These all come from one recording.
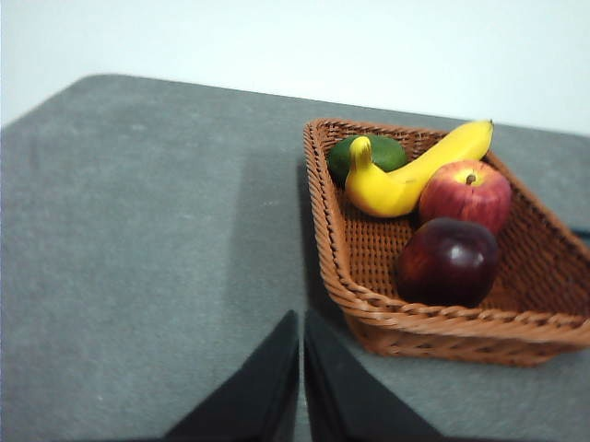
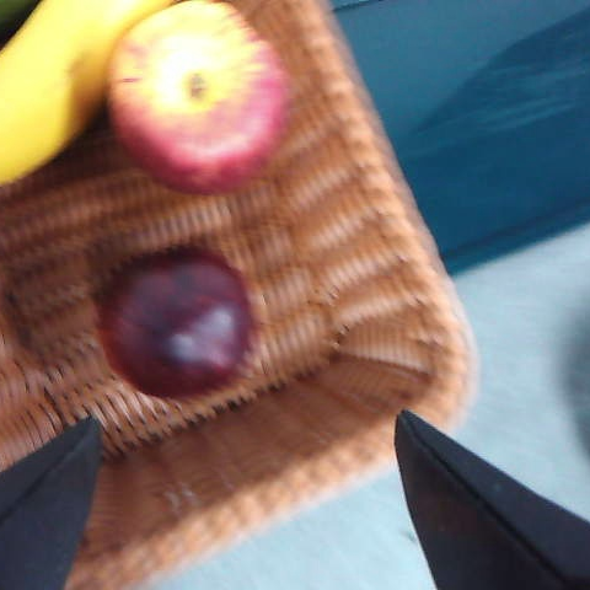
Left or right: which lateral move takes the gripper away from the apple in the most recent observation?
right
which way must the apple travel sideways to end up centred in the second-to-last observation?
left
